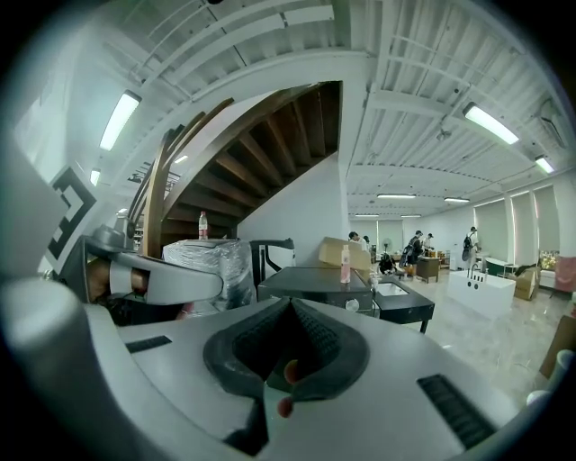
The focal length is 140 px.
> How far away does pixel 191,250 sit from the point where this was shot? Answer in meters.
About 0.812 meters.
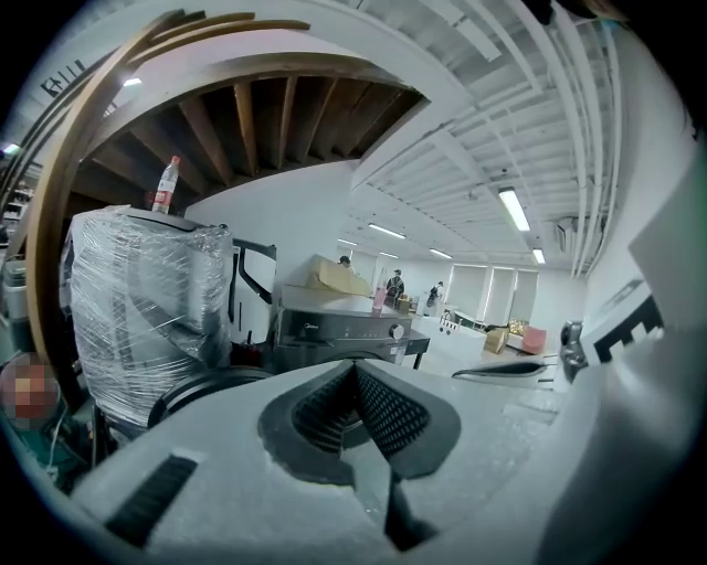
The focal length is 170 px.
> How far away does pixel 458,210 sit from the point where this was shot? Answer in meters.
About 2.779 meters.
